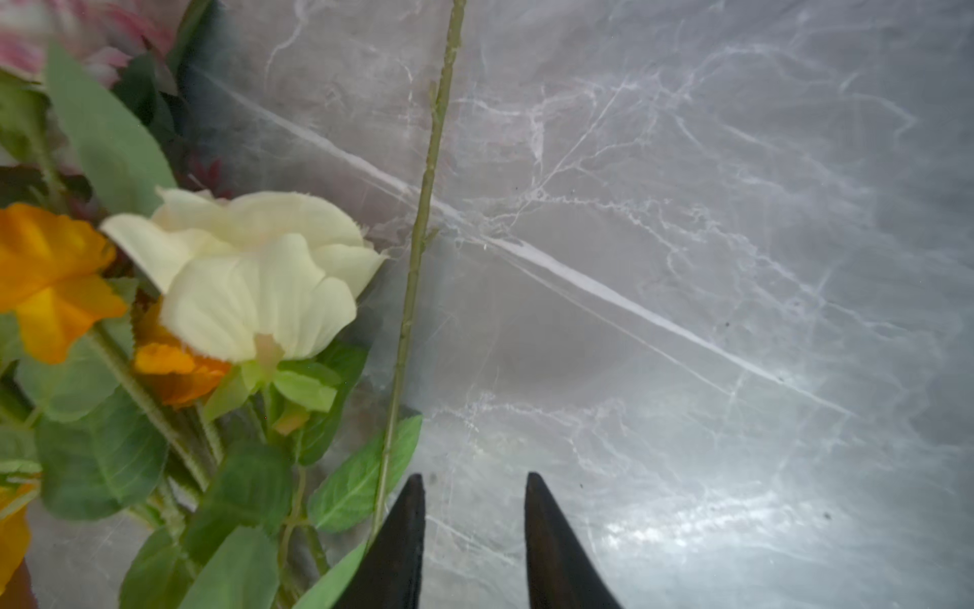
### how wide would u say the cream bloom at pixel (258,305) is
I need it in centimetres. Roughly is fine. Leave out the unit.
4

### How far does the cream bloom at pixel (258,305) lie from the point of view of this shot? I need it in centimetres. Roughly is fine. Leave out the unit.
10

